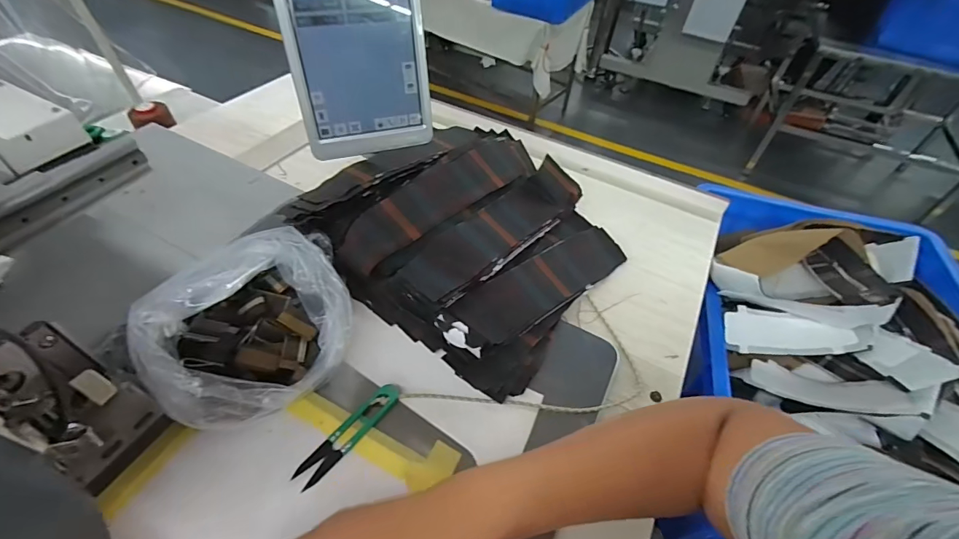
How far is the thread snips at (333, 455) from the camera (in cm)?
37.3
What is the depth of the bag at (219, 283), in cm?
38.8
